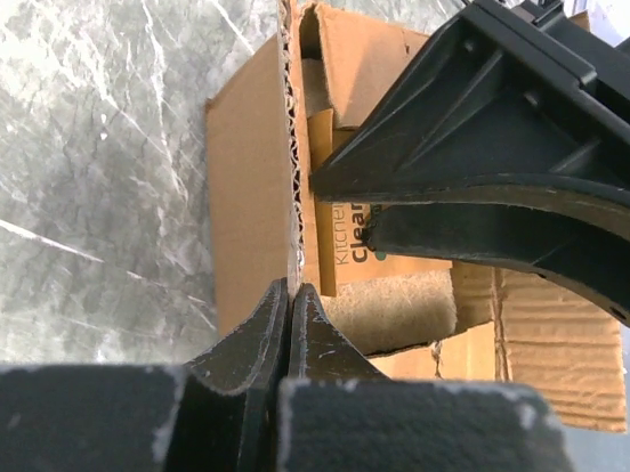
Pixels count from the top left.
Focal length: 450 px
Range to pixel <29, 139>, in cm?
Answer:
24.2
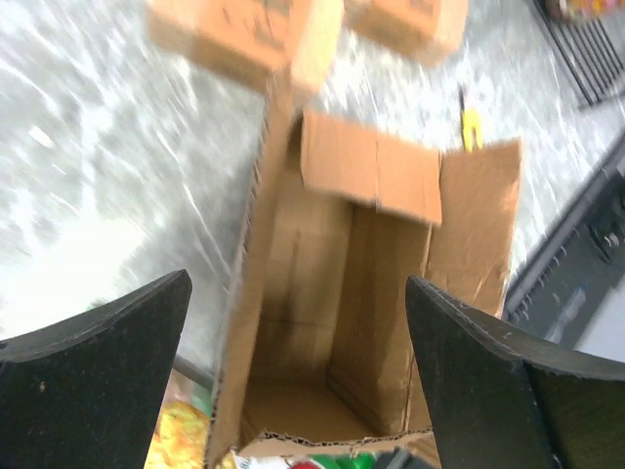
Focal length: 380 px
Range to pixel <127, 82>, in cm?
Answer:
32.0
